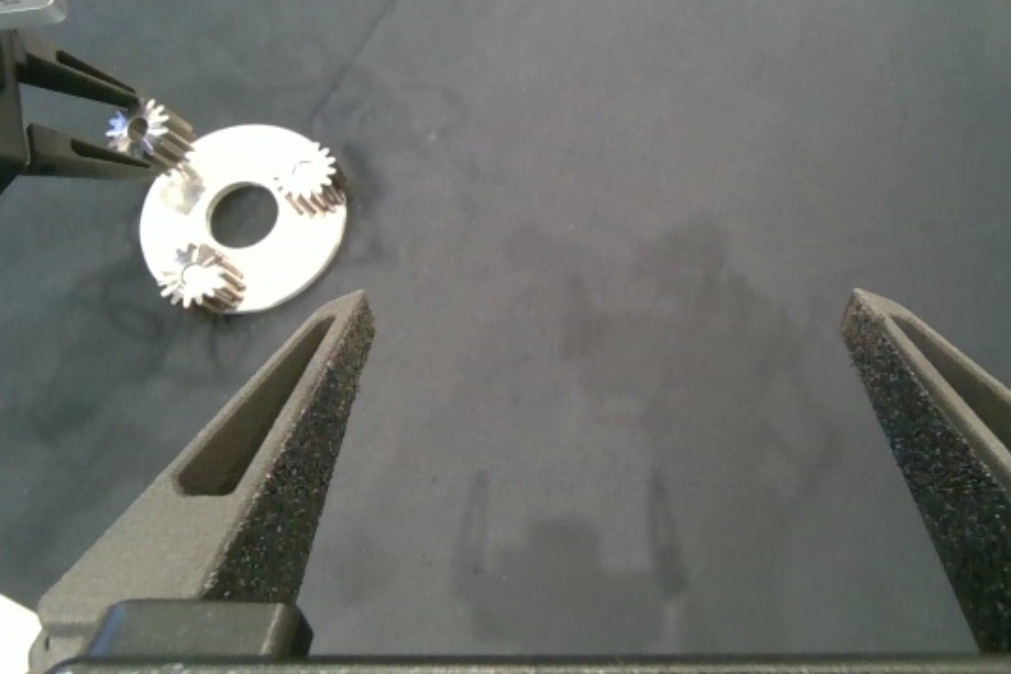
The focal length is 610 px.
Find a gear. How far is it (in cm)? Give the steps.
Location: (203, 279)
Edges: (193, 303), (219, 252)
Size in the image = √((219 - 193)² + (303 - 252)²) = 57 px
Real size ≈ 3.8 cm
Distance = focal length × real size / size in the image = 610 × 3.8 / 57 = 40.7 cm
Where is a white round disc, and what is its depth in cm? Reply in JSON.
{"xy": [249, 152], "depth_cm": 42.9}
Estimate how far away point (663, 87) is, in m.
0.45
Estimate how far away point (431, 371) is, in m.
0.39
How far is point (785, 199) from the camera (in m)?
0.42
